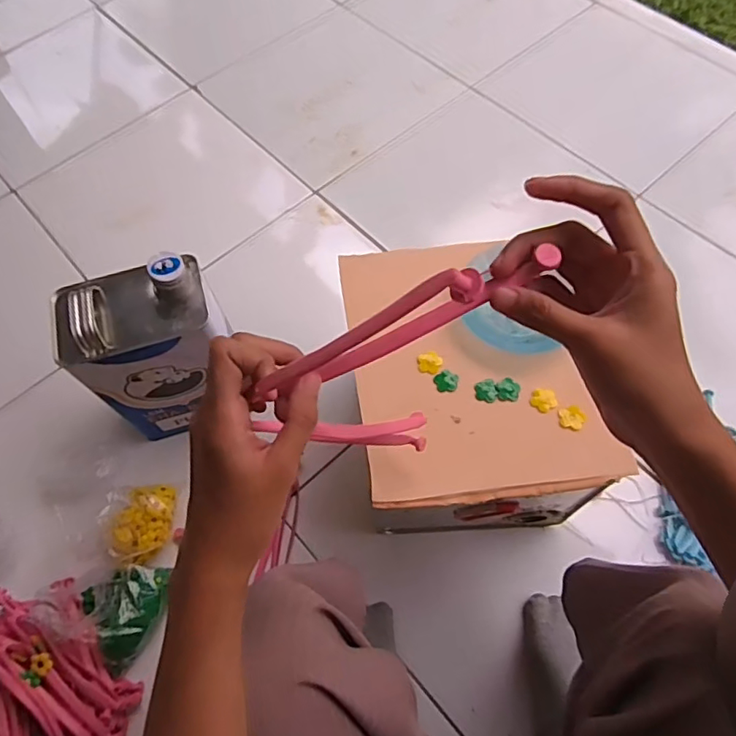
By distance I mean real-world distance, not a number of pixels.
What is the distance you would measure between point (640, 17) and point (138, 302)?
3.729 feet

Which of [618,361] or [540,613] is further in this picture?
[540,613]

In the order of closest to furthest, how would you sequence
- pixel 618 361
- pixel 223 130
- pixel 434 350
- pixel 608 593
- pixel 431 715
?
pixel 618 361 < pixel 608 593 < pixel 434 350 < pixel 431 715 < pixel 223 130

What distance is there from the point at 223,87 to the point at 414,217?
1.623 feet

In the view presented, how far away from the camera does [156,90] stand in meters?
1.571

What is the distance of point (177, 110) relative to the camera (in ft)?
3.457

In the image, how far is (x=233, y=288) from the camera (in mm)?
885

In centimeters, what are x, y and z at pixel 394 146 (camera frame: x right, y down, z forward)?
(4.8, -39.9, 99.9)

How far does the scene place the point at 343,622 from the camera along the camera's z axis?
367mm

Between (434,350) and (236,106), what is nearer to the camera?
(434,350)

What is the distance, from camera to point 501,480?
0.493 metres

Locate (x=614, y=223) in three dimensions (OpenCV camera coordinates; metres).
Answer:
(0.116, -0.068, 0.260)

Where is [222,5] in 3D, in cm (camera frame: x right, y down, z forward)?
(-38.2, -95.0, 145.3)

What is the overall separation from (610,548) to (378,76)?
93.5 cm

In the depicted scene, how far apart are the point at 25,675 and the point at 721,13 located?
6.630 ft

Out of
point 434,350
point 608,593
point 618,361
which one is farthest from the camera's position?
point 434,350

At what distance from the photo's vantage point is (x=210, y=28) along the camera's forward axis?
58.19 inches

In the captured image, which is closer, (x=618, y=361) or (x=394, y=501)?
(x=618, y=361)

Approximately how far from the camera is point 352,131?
103.3cm

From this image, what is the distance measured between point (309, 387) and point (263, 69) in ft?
3.479

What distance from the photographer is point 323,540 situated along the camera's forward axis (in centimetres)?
72.5

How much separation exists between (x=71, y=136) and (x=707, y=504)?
5.536 feet

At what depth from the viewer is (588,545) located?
682mm
